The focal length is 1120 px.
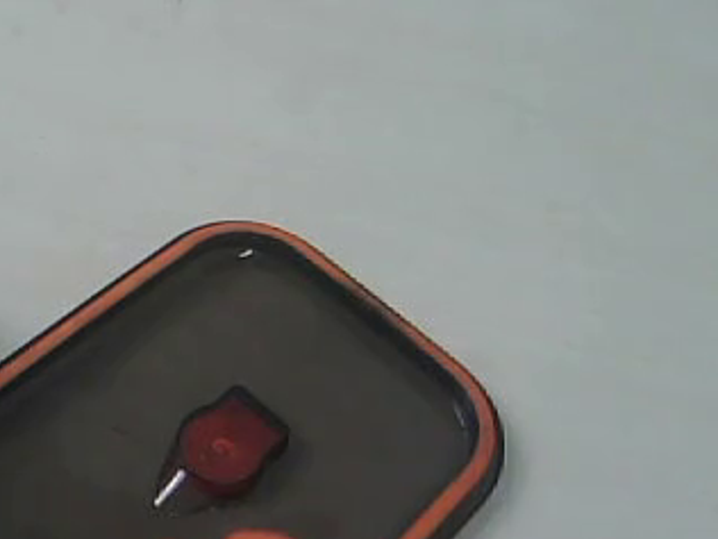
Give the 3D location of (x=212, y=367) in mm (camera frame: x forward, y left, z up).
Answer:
(410, 54, -36)

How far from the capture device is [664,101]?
0.569m

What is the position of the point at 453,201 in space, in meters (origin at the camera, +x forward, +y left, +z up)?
(0.497, -0.040, 0.029)

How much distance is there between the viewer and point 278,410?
1.330 ft

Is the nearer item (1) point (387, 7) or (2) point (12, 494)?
(2) point (12, 494)

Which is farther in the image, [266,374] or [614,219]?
[614,219]

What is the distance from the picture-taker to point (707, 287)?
496mm

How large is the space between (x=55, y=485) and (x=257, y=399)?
7.7 cm

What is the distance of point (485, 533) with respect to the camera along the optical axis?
15.66 inches

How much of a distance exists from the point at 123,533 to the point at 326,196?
18.0cm

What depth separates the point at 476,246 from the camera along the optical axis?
0.482m

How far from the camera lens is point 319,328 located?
1.417 feet

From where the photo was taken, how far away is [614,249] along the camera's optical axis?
499mm

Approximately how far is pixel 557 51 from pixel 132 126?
21.9 centimetres

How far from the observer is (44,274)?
424 millimetres

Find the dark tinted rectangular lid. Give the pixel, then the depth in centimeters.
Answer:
(32, 533), 35.5 centimeters

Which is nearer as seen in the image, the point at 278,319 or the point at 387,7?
the point at 278,319

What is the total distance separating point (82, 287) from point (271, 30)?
0.181 metres
